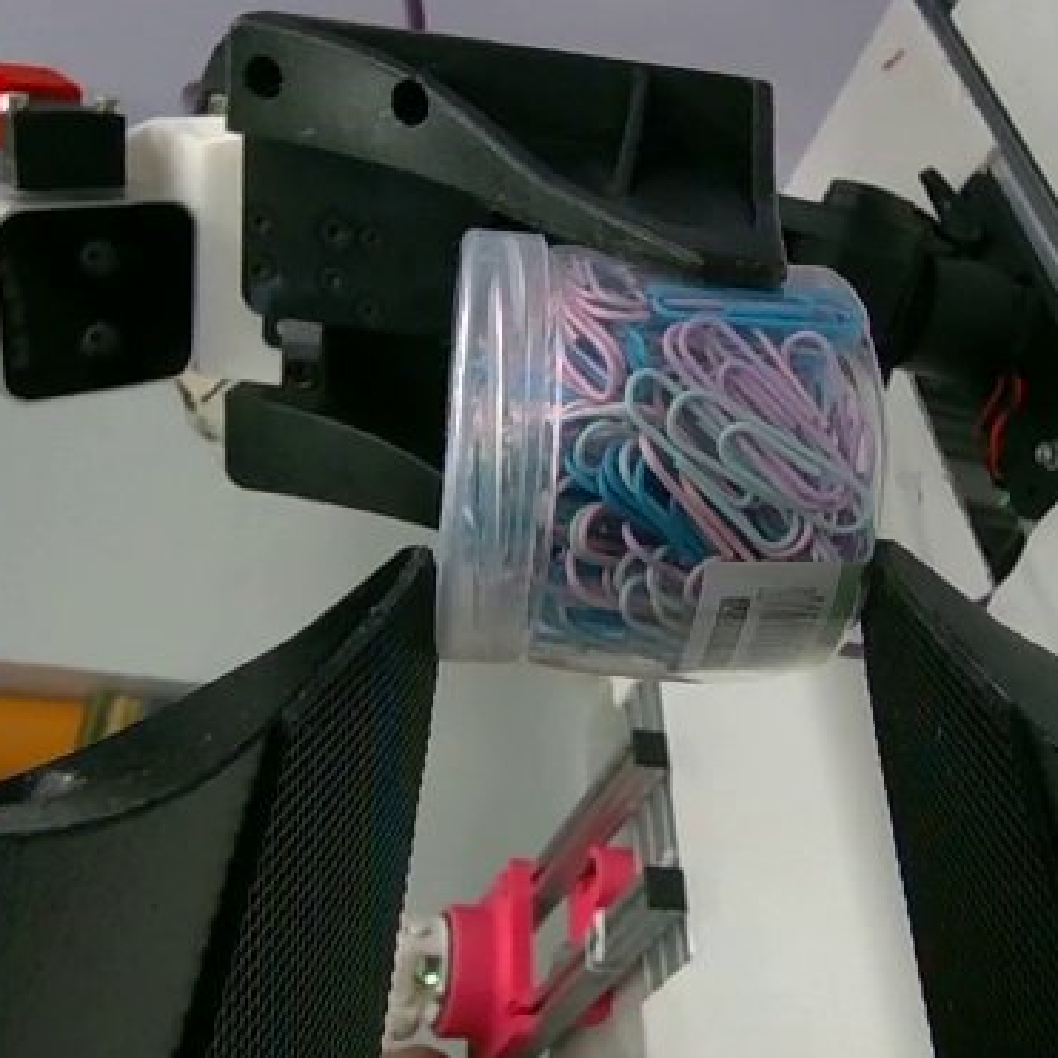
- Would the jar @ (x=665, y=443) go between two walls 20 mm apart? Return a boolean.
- False
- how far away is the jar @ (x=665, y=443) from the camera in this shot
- I'd say 0.129 m.
